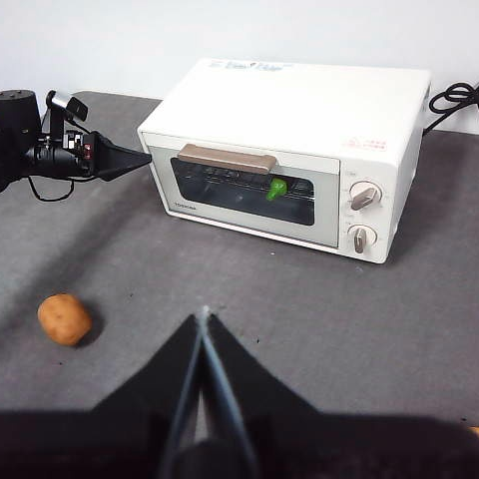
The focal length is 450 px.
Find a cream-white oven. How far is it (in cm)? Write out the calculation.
Location: (305, 95)
Edge pixels: (261, 236), (293, 63)
Apparent span = √((293 - 261)² + (236 - 63)²) = 176 px
Physical span ≈ 26.7 cm
Depth = focal length · physical span / apparent span = 450 · 26.7 / 176 = 68.3 cm
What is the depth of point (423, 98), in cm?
58.8
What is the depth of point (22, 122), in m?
0.601
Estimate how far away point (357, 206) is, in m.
0.548
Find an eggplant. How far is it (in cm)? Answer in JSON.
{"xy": [275, 189], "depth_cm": 61.6}
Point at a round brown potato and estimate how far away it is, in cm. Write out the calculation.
Location: (64, 317)
Edge pixels: (44, 299), (83, 338)
Apparent span = √((83 - 44)² + (338 - 299)²) = 55 px
Physical span ≈ 8.1 cm
Depth = focal length · physical span / apparent span = 450 · 8.1 / 55 = 66.3 cm
